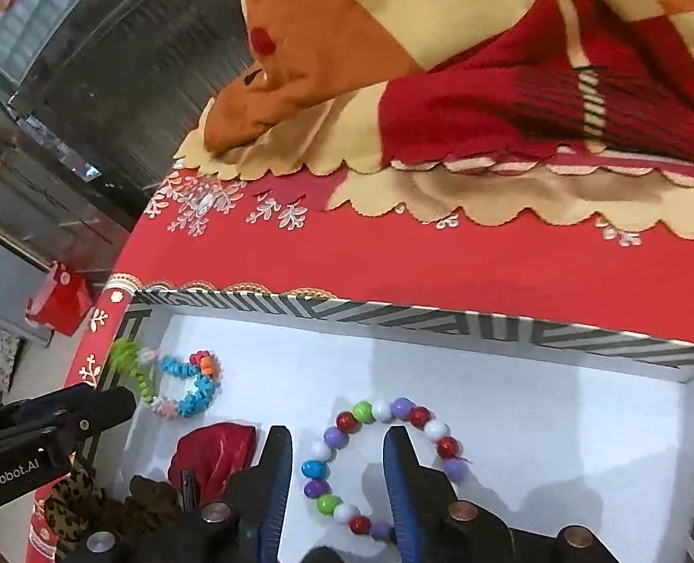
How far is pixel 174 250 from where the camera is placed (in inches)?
12.50

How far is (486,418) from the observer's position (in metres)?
0.148

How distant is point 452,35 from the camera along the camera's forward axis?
235 millimetres

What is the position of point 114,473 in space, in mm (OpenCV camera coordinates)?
(-165, 131, 211)

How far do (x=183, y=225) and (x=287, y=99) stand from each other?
0.147 meters

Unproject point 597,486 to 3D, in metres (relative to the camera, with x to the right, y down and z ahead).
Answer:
(0.102, 0.076, 0.113)

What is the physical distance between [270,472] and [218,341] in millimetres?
153

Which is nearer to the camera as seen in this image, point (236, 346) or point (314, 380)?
point (314, 380)

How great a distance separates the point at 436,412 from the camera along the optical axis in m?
0.158

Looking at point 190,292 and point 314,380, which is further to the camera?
point 190,292

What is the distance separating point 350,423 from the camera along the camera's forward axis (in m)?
0.165

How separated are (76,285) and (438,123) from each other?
2421 millimetres

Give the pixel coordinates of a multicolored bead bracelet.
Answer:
[378, 463]

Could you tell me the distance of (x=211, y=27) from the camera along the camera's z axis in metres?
0.485

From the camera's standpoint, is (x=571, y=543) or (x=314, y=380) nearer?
(x=571, y=543)

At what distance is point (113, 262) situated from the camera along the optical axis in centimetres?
154.6

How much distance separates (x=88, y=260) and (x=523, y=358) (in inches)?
82.57

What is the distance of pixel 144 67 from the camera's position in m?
0.577
